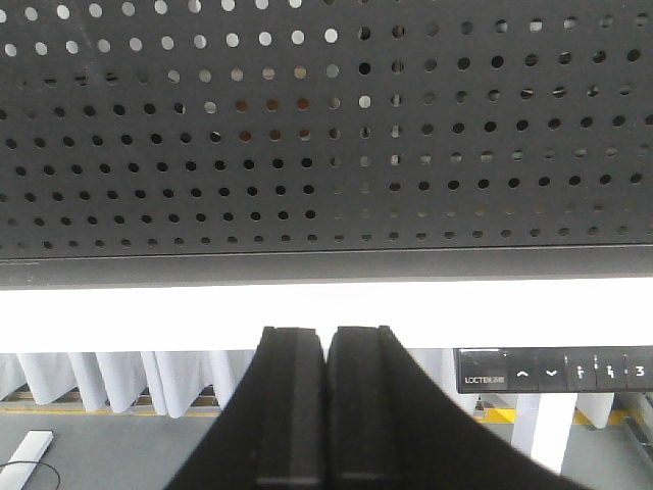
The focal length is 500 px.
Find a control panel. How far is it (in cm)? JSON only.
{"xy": [551, 375], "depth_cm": 29.1}
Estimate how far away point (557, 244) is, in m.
0.289
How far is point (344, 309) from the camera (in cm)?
29.7
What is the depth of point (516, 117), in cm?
25.4
